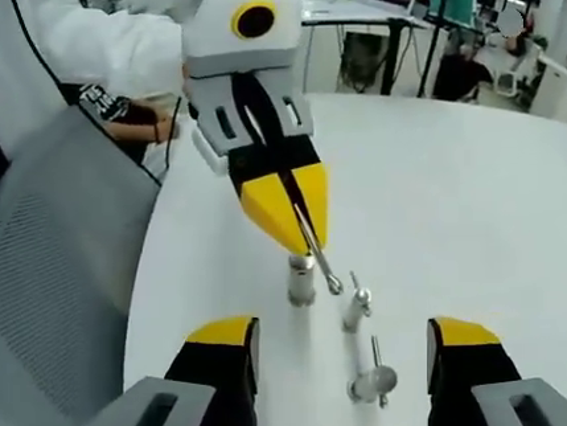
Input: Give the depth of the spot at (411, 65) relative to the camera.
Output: 65.4 in
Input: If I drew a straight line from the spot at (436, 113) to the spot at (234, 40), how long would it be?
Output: 20.5 in
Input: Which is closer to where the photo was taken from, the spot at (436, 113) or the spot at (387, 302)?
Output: the spot at (387, 302)
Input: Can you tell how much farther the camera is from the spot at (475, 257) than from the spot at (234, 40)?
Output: 5.0 in
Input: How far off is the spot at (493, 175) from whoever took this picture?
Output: 14.4 in
